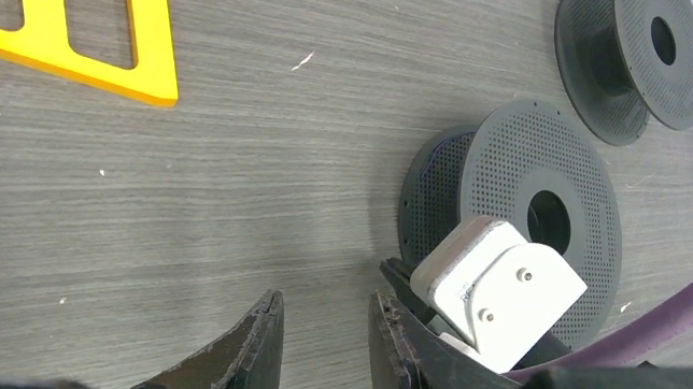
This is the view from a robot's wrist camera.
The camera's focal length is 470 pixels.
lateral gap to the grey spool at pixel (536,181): Right 15 centimeters
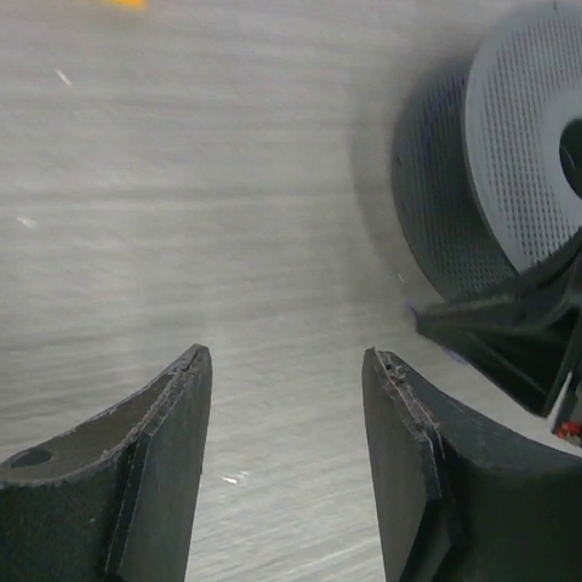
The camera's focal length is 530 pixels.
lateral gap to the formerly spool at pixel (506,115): Right 11 centimeters
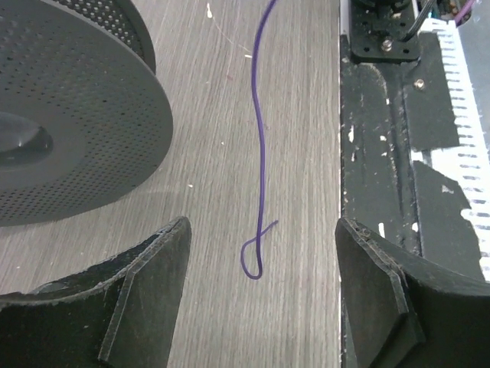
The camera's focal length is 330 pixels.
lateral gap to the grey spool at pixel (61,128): Left 12 centimeters
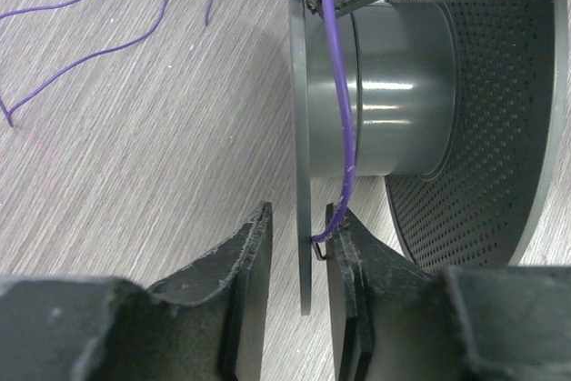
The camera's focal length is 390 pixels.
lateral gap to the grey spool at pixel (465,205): Right 6 centimeters
